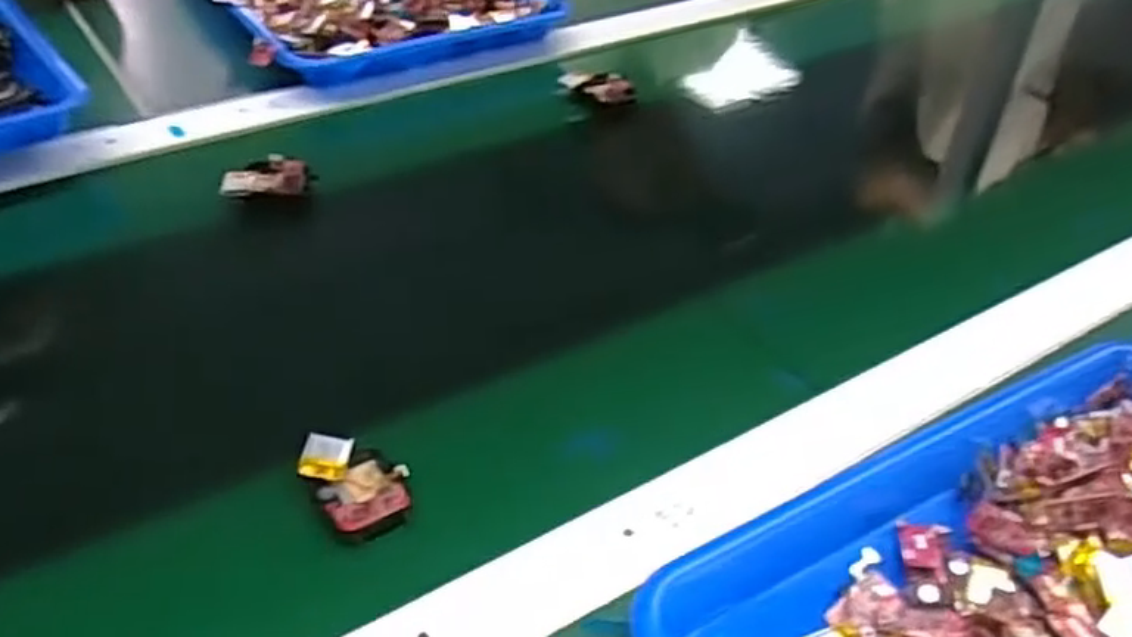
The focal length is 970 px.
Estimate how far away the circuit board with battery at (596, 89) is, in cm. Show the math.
Edges: (559, 86), (634, 86)
Actual size ≈ 5.7 cm
Size in the image = 634 - 559 = 75 px
Depth = focal length × actual size / size in the image = 970 × 5.7 / 75 = 73.7 cm
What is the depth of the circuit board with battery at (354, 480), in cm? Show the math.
Edges: (297, 473), (410, 473)
Actual size ≈ 5.0 cm
Size in the image = 410 - 297 = 113 px
Depth = focal length × actual size / size in the image = 970 × 5.0 / 113 = 42.9 cm
